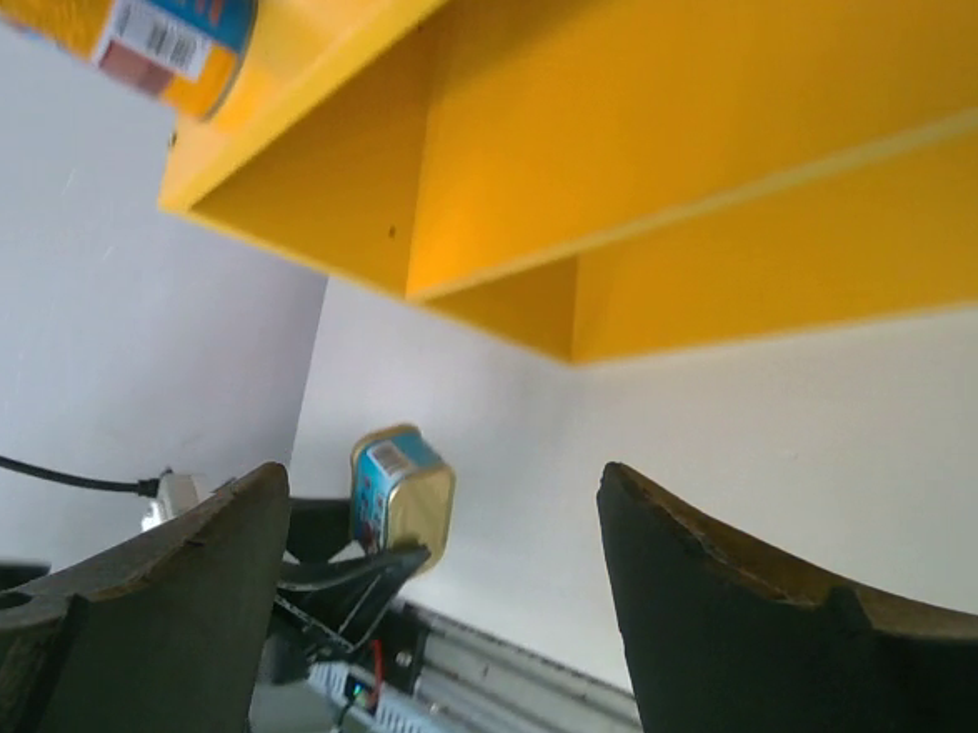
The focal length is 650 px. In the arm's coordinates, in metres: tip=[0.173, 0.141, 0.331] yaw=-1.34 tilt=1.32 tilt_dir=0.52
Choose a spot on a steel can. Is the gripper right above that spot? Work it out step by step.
Steel can: pixel (402, 482)
Spot straight below the gripper: (875, 541)
Error right in the image: about -0.203 m
Error up in the image: about 0.040 m
Image right, in the arm's axes = (cos(yaw), sin(yaw)) = (cos(-1.34), sin(-1.34)) = (0.229, -0.973)
Image up, in the arm's axes = (-sin(yaw), cos(yaw)) = (0.973, 0.229)
Move = error right * image right + error up * image up = -0.203 * (0.229, -0.973) + 0.040 * (0.973, 0.229) = (-0.008, 0.207) m
Target = tip + move = (0.173, 0.141) + (-0.008, 0.207) = (0.165, 0.348) m
Distance to move = sqrt((-0.008)^2 + 0.207^2) = 0.207 m
Lined up (within 0.02 m)? 0.207 >= 0.02, so no
